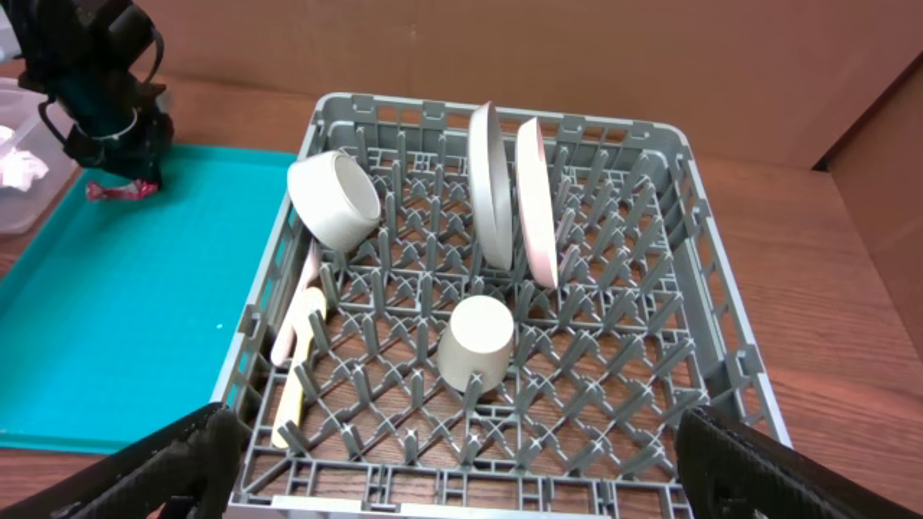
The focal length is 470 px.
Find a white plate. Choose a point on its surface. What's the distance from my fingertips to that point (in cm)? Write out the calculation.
Where the fingertips would meet: pixel (456, 429), depth ≈ 9.5 cm
White plate: pixel (488, 175), depth ≈ 42.9 cm
Forward = object depth − fingertip depth = 42.9 − 9.5 = 33.4 cm
Right of the fingertips ≈ 2.8 cm
Down from the fingertips ≈ -11.0 cm
Total distance = √(forward² + right² + down²) = √(33.4² + 2.8² + (-11.0)²) = 35.3 cm
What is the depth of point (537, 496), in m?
0.44
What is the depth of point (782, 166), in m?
0.76
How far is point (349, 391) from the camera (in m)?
0.49
